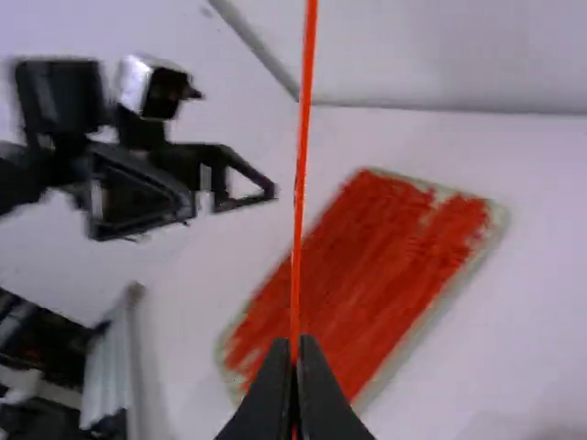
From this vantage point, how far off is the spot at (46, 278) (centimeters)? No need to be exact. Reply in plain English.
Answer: The distance from the camera to the spot at (46, 278) is 81 cm.
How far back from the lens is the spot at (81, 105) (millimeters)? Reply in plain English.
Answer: In this image, the depth of the spot at (81, 105) is roughly 299 mm.
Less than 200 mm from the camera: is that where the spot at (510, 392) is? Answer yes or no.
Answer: no
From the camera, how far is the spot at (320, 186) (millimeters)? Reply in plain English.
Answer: Relative to the camera, the spot at (320, 186) sits at a depth of 690 mm.
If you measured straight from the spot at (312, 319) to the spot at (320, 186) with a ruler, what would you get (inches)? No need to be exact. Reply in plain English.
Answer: In the real scene, the spot at (312, 319) and the spot at (320, 186) are separated by 12 in, point to point.
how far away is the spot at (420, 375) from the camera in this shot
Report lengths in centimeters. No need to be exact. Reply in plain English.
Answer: The distance between the lens and the spot at (420, 375) is 34 cm.
